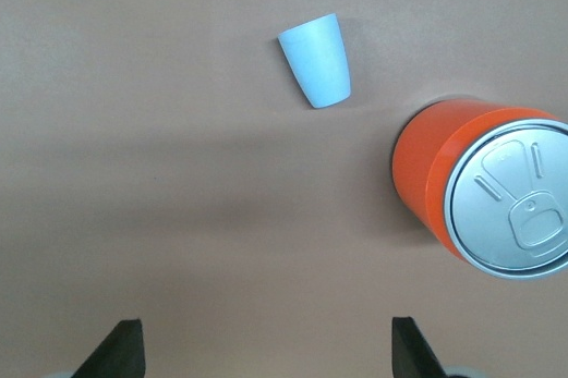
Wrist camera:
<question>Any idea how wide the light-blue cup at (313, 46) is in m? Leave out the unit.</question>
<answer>0.068</answer>
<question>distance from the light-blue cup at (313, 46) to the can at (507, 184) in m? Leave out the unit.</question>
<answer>0.267</answer>
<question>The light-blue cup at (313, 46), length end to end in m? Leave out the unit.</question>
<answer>0.106</answer>
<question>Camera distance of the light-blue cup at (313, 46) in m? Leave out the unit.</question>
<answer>0.509</answer>
